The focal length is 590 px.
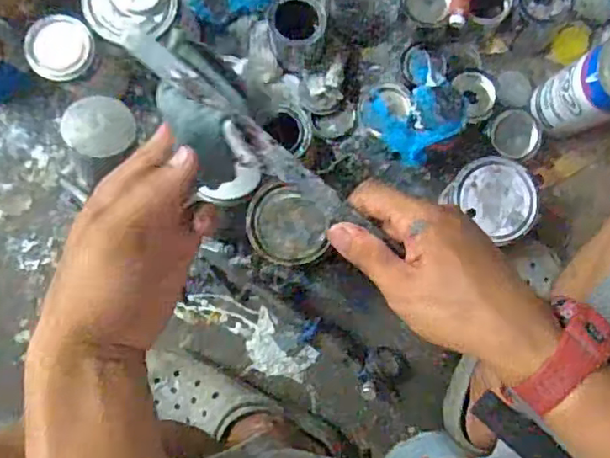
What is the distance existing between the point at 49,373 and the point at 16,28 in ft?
1.87

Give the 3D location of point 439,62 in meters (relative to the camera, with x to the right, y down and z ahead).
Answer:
(0.176, -0.215, 0.748)

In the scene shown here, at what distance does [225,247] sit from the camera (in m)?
0.72

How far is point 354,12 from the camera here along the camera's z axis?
0.79 m

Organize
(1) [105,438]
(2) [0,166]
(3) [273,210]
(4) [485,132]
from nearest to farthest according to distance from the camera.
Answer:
(1) [105,438]
(3) [273,210]
(4) [485,132]
(2) [0,166]

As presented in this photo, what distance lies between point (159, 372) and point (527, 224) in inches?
18.91

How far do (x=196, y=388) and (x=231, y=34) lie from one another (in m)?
0.46

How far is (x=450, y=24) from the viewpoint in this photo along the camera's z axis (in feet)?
2.43

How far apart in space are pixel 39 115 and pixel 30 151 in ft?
0.16

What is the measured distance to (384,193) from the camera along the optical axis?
370 mm

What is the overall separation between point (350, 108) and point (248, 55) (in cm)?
15.0

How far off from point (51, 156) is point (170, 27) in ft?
0.83

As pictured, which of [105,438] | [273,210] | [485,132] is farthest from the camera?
[485,132]

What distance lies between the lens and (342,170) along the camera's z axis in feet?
2.71

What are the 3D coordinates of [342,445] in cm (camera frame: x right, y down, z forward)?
(5.1, 27.9, 75.7)

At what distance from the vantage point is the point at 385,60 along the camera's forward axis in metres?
0.78

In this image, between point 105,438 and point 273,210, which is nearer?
point 105,438

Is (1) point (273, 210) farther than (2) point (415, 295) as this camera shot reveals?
Yes

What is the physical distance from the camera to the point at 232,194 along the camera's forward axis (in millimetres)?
693

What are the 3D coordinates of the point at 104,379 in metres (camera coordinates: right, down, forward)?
(-0.108, 0.083, 0.345)

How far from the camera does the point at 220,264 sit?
726mm

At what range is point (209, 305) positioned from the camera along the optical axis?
0.82 metres
